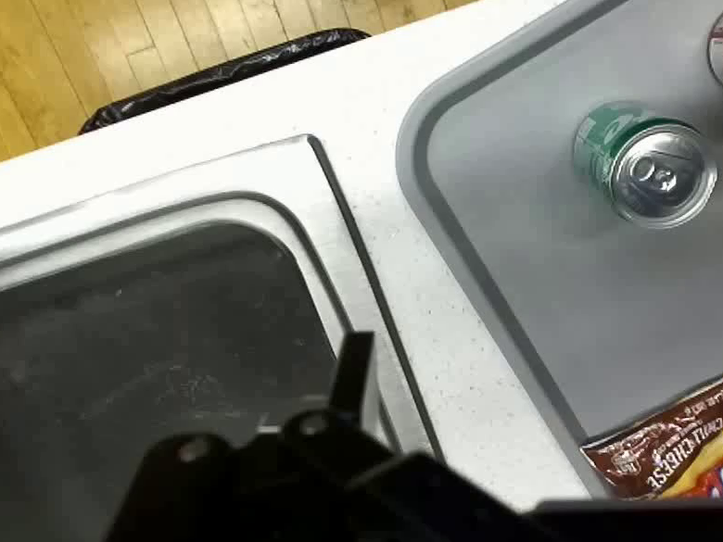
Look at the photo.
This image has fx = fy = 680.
depth reading for the spot at <331, 81> (centimeters) = 43.3
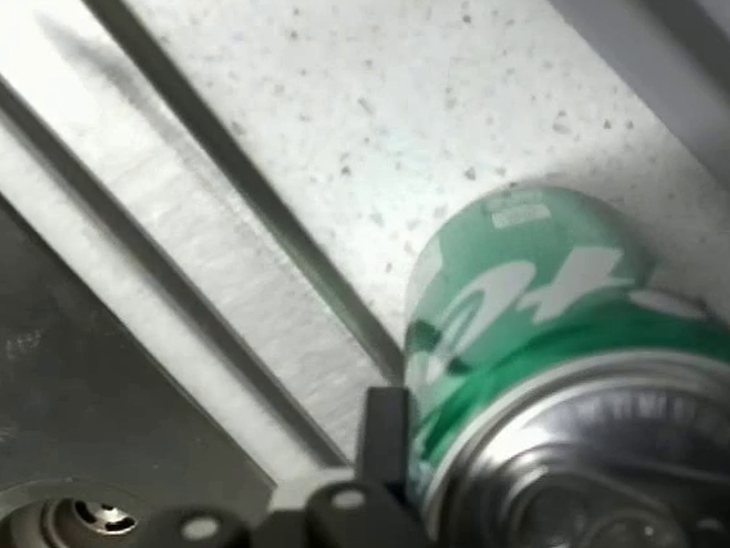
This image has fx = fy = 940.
depth reading for the spot at <139, 136> (centimeters) = 20.0
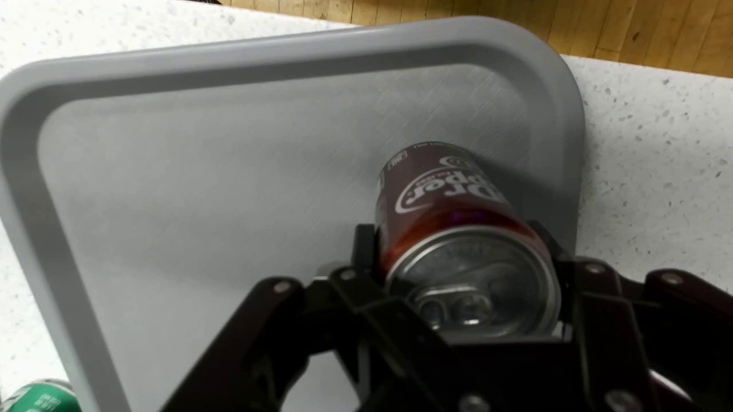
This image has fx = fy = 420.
depth reading for the spot at <51, 388> (centimeters) = 27.9
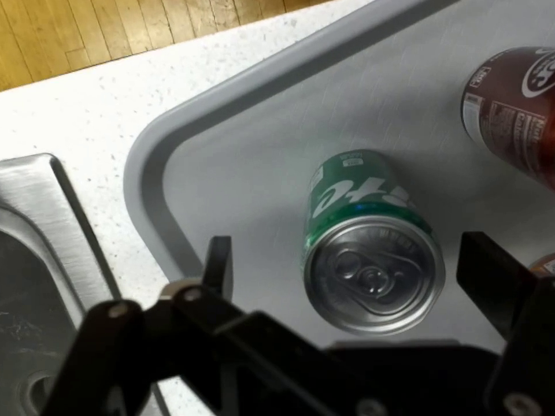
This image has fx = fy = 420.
depth reading for the spot at <341, 132> (centimeters) = 25.1
